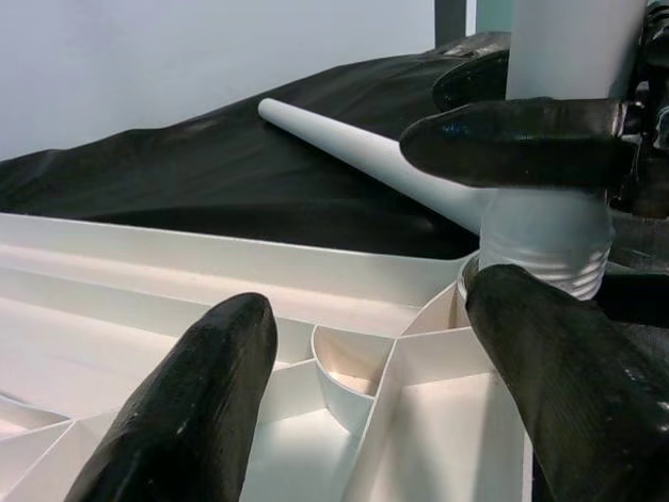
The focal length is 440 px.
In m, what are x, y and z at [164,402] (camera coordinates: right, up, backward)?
(-0.024, -0.021, -0.061)

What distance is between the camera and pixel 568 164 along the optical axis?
11.4 cm

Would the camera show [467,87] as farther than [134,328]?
No

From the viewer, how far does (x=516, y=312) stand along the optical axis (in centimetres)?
8.3

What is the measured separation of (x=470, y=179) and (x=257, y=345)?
0.278 ft

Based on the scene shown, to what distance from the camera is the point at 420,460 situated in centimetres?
15.9

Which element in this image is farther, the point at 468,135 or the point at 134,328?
the point at 134,328

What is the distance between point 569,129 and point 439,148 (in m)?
0.036

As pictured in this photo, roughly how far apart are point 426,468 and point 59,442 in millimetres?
135

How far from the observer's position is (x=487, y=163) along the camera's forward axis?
0.122 m

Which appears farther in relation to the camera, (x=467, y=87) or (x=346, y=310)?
(x=346, y=310)

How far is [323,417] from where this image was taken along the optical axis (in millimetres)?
180

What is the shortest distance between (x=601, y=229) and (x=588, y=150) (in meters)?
0.032

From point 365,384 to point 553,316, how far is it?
0.126 m

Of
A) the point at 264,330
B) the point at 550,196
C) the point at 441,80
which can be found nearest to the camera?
the point at 264,330

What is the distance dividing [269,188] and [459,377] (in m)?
0.244

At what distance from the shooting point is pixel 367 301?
0.241 m

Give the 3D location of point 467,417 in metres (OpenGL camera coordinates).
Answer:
(0.052, -0.065, -0.169)

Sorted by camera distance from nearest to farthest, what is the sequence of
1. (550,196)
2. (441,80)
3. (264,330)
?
(264,330) → (550,196) → (441,80)

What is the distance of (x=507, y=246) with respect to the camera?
0.490 feet

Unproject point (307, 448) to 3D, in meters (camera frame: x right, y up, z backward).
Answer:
(-0.011, -0.077, -0.170)

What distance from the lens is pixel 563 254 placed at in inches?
5.48

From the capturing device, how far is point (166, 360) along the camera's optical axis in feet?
0.226
